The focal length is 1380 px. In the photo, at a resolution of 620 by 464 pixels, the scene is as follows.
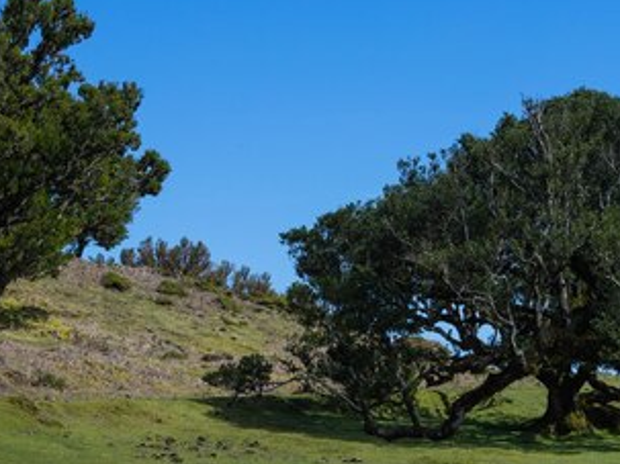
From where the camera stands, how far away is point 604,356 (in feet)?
127

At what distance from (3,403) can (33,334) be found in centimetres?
1869

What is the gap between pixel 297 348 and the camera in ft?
173

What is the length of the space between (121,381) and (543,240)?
2948 cm

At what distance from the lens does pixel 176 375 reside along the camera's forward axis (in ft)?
224

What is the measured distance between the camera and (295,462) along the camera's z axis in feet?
152

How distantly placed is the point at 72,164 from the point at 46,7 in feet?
20.4

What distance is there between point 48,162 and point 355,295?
12125 mm

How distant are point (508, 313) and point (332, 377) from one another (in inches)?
381

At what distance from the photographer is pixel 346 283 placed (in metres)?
48.3

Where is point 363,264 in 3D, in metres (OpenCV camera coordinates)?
(1.89, 1.16, 48.85)

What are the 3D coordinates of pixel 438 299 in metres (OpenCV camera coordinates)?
(4.27, 2.24, 45.51)

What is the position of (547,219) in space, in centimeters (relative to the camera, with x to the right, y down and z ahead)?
(703, -36, 4049)

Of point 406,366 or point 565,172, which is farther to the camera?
point 406,366

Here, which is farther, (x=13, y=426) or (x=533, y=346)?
(x=13, y=426)

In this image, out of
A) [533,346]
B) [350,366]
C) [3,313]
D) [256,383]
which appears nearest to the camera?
[533,346]

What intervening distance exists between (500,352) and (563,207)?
15.6 feet

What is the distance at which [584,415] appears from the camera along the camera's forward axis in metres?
61.4

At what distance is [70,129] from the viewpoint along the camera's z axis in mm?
50686

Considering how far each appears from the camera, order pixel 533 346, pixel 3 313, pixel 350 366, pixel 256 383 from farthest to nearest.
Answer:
pixel 3 313
pixel 256 383
pixel 350 366
pixel 533 346

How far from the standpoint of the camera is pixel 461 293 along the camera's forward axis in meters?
40.7

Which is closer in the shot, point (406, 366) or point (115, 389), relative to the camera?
point (406, 366)

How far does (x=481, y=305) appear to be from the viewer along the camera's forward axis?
4023cm
